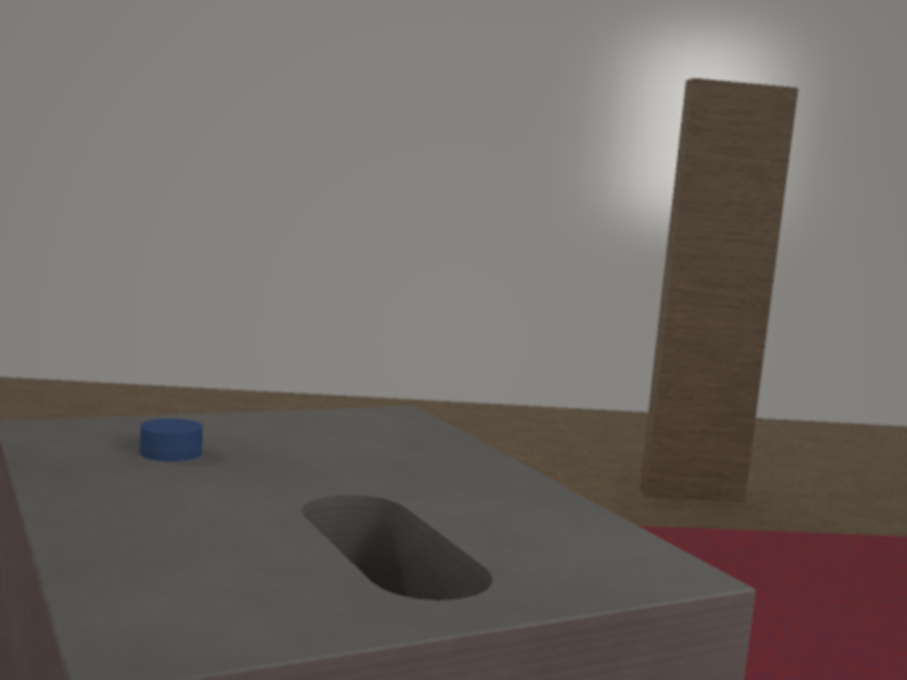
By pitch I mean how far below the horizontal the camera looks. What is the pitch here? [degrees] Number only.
9

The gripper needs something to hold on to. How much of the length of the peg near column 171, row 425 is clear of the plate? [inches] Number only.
0.3

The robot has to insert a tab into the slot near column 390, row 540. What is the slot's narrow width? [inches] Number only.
1.1

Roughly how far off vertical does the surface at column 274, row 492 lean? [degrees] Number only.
90

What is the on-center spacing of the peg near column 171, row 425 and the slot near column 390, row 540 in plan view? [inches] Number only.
3.7

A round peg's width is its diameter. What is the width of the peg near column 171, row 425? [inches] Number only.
0.7

